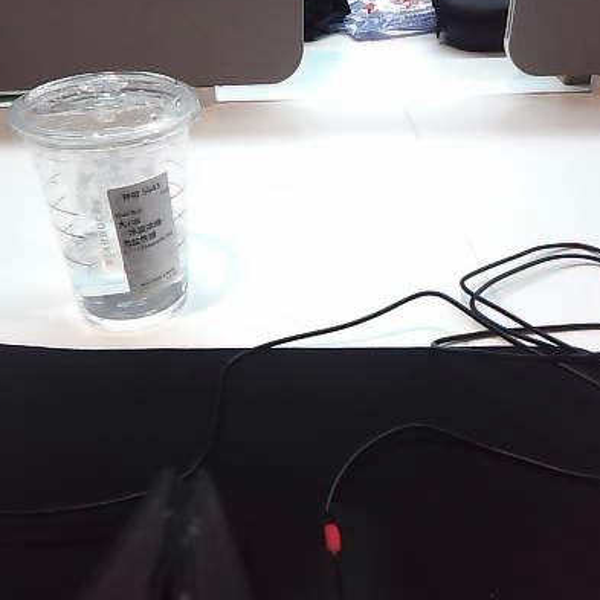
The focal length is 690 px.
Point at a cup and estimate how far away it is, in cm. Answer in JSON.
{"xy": [107, 135], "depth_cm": 32.2}
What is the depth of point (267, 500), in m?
0.27
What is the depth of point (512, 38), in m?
0.68
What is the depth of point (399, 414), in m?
0.31
